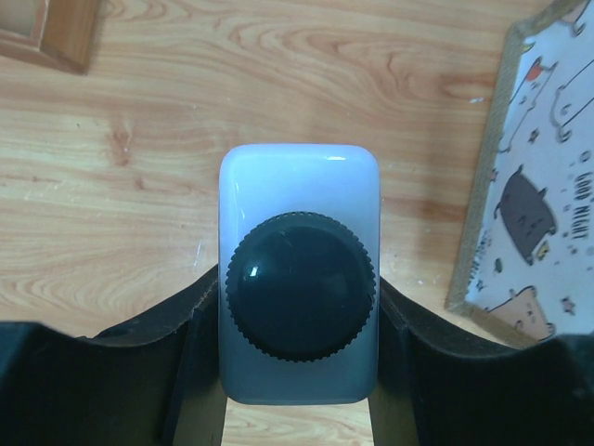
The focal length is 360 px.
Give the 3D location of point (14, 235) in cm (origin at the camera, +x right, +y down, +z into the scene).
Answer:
(-21.5, 0.7, 26.6)

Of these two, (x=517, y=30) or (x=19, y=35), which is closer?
(x=19, y=35)

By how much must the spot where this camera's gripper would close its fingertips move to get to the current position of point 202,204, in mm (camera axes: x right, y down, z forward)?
(-73, -34, 119)

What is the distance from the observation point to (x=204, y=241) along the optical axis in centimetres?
27.1

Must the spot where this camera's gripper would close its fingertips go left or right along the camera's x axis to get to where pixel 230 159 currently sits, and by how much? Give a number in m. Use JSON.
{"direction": "left", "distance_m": 0.020}

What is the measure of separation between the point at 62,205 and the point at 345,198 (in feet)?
0.820

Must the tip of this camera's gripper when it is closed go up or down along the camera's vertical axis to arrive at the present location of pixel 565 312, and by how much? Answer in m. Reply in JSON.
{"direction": "down", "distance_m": 0.025}

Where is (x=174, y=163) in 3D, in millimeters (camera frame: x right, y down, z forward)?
(-95, -46, 266)

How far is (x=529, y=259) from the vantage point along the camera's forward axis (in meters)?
0.208

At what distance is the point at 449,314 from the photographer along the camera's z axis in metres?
0.281

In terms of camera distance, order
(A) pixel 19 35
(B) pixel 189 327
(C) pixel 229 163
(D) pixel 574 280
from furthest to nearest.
(A) pixel 19 35
(D) pixel 574 280
(C) pixel 229 163
(B) pixel 189 327

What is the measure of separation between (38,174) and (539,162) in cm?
33.5

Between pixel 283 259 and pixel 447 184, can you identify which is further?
pixel 447 184

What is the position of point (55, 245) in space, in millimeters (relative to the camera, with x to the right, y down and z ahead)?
(-185, 14, 268)

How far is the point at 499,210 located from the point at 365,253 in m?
0.189

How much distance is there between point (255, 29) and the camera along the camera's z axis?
260mm

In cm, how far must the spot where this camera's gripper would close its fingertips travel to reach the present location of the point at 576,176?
14.4

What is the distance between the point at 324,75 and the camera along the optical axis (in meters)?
0.264

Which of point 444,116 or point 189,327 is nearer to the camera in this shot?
point 189,327

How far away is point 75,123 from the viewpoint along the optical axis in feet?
0.857

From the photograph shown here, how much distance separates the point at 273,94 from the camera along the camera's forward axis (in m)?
0.264

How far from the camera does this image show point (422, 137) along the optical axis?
0.883ft

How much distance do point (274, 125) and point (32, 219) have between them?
0.192 metres

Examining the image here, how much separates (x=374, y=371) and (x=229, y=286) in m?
0.062

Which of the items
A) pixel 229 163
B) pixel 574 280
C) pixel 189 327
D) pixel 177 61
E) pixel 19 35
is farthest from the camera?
pixel 177 61

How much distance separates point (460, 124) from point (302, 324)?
0.240 metres

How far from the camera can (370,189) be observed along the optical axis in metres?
0.105
